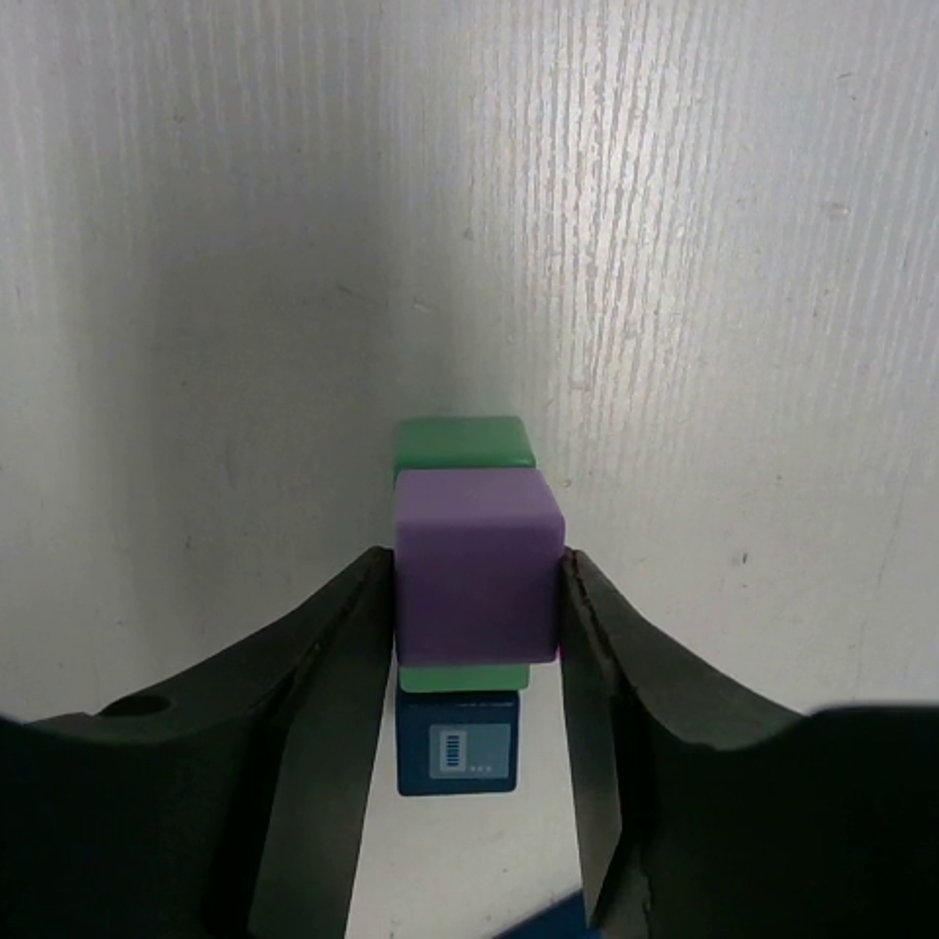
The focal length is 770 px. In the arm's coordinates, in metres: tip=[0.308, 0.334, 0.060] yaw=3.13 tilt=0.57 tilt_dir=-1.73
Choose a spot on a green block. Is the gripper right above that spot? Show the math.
Green block: at (454, 683)
Where the gripper would land: (476, 566)
Error right in the image ≈ -0.005 m
Error up in the image ≈ -0.038 m
Image right, in the arm's axes = (cos(yaw), sin(yaw)) = (cos(3.13), sin(3.13)) = (-1.000, 0.012)
Image up, in the arm's axes = (-sin(yaw), cos(yaw)) = (-0.012, -1.000)
Move = error right × image right + error up × image up = -0.005 × (-1.000, 0.012) + (-0.038) × (-0.012, -1.000) = (0.005, 0.038) m
New position = tip + move = (0.308, 0.334) + (0.005, 0.038) = (0.313, 0.372) m
Length of the move = √(0.005² + 0.038²) = 0.038 m
Lined up (within 0.02 m)? 0.038 ≥ 0.02, so no
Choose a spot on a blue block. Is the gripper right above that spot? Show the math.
Blue block: at (454, 738)
Where the gripper would land: (476, 566)
Error right in the image ≈ -0.004 m
Error up in the image ≈ -0.054 m
Image right, in the arm's axes = (cos(yaw), sin(yaw)) = (cos(3.13), sin(3.13)) = (-1.000, 0.012)
Image up, in the arm's axes = (-sin(yaw), cos(yaw)) = (-0.012, -1.000)
Move = error right × image right + error up × image up = -0.004 × (-1.000, 0.012) + (-0.054) × (-0.012, -1.000) = (0.005, 0.054) m
New position = tip + move = (0.308, 0.334) + (0.005, 0.054) = (0.313, 0.388) m
Length of the move = √(0.005² + 0.054²) = 0.054 m
Lined up (within 0.02 m)? 0.054 ≥ 0.02, so no
